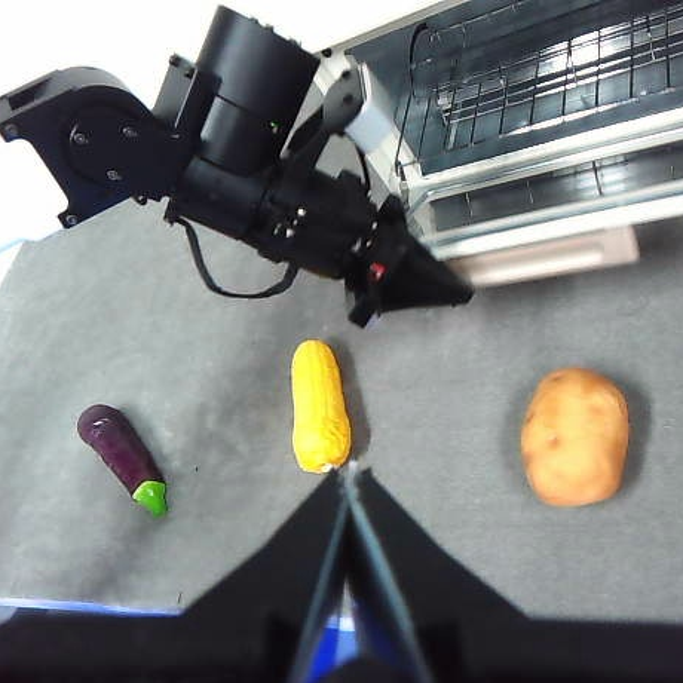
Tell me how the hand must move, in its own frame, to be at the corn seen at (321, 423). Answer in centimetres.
2.5 cm to the left, 16.5 cm down, 34.6 cm forward
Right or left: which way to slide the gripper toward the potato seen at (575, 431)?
right
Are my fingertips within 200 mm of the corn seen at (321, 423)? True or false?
false
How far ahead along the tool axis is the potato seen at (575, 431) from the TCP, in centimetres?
23.7 cm
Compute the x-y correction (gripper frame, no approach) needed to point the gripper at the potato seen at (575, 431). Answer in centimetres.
13.1 cm to the right, 11.3 cm down
